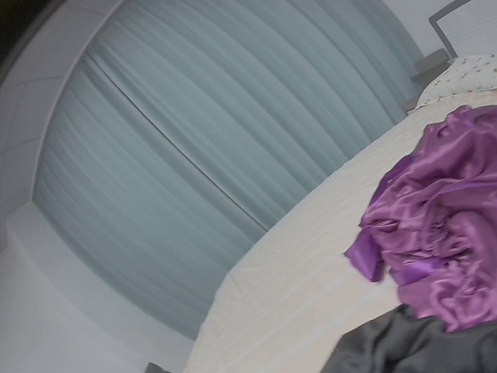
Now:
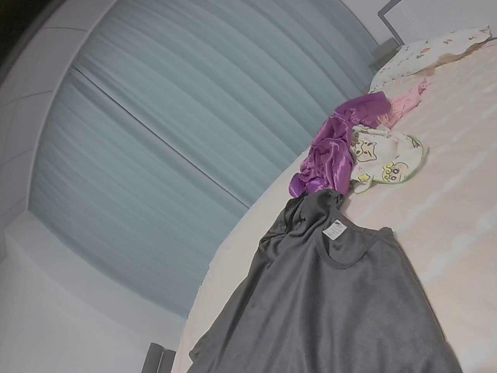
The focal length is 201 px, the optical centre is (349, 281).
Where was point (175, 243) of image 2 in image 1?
[180, 260]
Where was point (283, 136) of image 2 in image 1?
[311, 150]
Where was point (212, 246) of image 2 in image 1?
[221, 268]
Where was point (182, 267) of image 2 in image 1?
[187, 286]
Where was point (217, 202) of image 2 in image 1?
[230, 220]
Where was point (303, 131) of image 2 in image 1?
[334, 147]
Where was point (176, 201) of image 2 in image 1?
[184, 214]
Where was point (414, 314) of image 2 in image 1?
out of view
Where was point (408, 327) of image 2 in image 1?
out of view
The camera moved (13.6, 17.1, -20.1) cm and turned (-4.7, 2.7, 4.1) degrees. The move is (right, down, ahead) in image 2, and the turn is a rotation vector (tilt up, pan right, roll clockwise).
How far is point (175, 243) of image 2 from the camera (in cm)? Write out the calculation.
Same point in image 1: (180, 260)
Lens distortion: too large to triangulate
Depth by eye ≈ 150.1 cm
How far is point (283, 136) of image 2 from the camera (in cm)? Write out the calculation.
Same point in image 1: (311, 150)
Lens distortion: too large to triangulate
Depth by eye ≈ 128.5 cm
